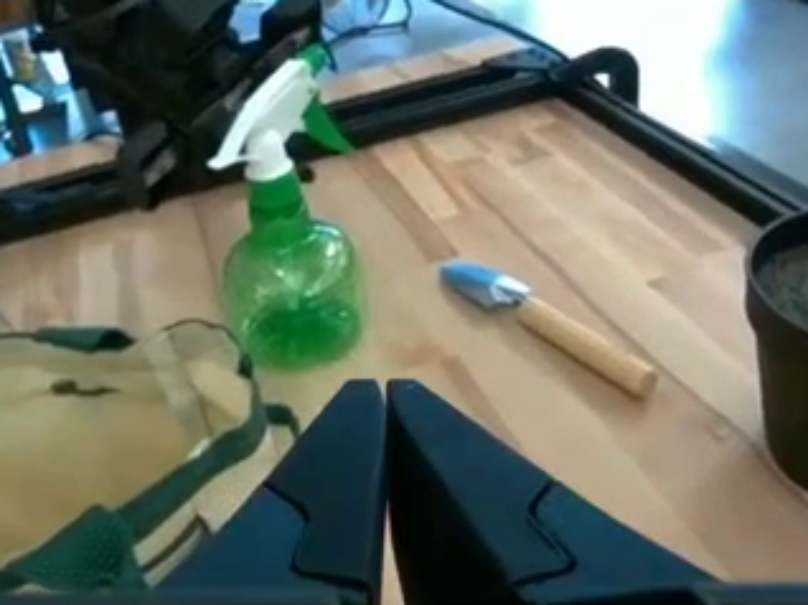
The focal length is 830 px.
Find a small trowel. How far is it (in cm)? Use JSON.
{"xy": [471, 278], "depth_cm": 53.0}
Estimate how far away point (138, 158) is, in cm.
49.1
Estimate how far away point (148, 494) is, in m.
0.240
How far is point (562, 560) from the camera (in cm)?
6.3
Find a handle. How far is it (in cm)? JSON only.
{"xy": [631, 374], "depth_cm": 43.2}
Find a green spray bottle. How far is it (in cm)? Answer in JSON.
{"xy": [290, 275], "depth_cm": 48.5}
